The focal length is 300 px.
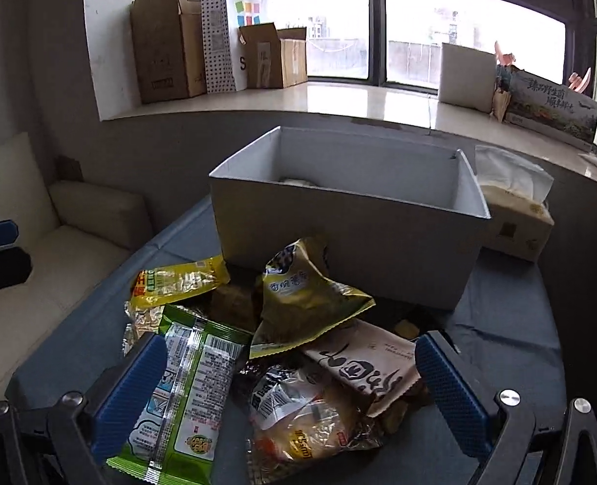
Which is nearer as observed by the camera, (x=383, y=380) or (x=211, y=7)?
(x=383, y=380)

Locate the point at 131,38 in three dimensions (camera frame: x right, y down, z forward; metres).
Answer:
(-0.549, -0.690, 0.717)

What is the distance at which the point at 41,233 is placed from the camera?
36.14 inches

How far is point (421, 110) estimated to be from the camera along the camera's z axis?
1.922 feet

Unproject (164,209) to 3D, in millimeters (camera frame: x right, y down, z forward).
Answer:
(-394, -100, 824)

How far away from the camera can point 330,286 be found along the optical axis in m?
0.231

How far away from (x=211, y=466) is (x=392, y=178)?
0.433 m

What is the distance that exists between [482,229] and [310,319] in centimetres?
17.3

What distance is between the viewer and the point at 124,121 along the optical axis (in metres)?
0.703

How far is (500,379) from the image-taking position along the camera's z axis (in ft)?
0.726

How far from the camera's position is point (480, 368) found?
0.236 metres

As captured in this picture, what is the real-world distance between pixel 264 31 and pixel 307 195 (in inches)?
28.42

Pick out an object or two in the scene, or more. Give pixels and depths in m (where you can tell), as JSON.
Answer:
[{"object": "clear-wrapped pastry", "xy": [303, 428]}, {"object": "olive bag", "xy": [303, 296], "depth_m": 0.237}, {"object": "long green packet", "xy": [186, 394], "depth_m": 0.195}, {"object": "tissue pack", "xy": [518, 213], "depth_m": 0.332}, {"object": "open white box", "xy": [342, 252], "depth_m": 0.303}, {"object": "yellow packet", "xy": [176, 282], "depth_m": 0.319}]

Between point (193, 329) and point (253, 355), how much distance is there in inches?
2.27

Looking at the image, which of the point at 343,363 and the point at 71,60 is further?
the point at 71,60

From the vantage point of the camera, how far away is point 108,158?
32.15 inches

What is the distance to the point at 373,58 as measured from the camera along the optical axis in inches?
33.95

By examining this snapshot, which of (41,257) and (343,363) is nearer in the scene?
(343,363)
